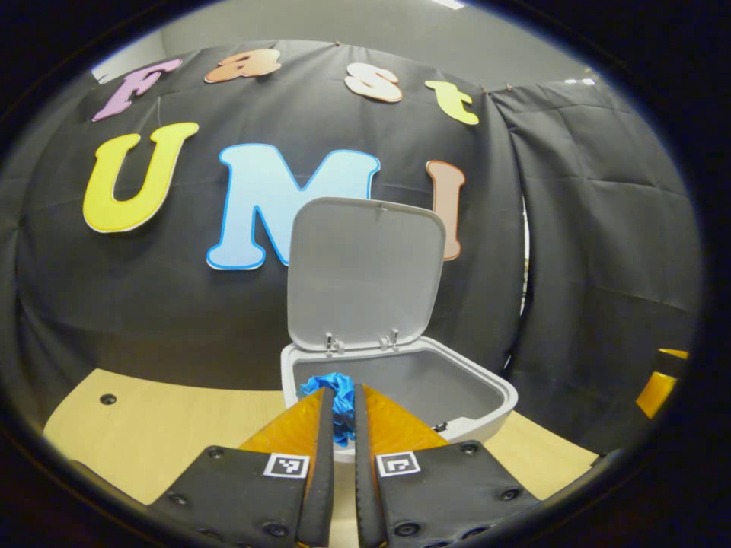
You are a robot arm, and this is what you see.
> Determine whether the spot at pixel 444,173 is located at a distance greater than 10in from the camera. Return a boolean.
True
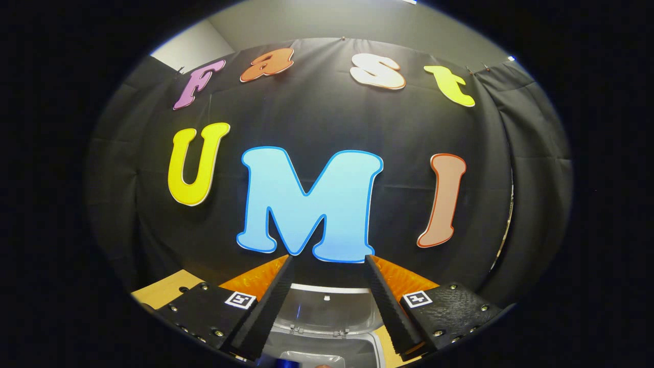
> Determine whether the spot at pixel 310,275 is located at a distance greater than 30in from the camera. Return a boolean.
False
